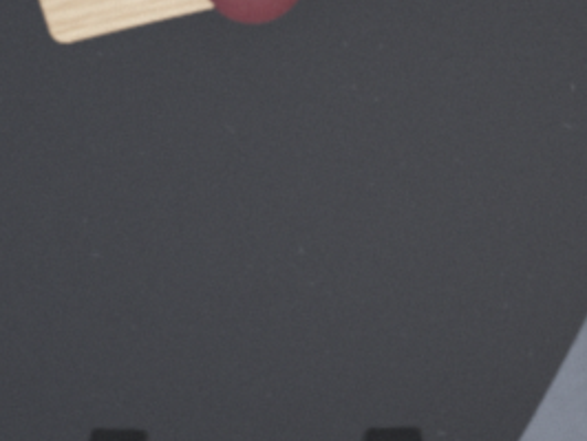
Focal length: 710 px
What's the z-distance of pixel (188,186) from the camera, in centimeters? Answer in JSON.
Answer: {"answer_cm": 46.1}
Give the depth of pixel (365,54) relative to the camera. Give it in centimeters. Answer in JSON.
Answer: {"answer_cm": 41.5}
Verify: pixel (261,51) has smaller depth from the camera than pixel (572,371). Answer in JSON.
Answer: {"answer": true}
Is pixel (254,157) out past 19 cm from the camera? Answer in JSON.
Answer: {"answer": true}
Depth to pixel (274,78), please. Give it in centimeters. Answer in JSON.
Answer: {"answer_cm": 42.2}
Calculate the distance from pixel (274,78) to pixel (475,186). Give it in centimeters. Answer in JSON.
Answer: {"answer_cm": 15.4}
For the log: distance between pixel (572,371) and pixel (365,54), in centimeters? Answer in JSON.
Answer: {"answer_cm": 174.1}
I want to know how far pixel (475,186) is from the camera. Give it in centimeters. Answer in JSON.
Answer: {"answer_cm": 46.6}
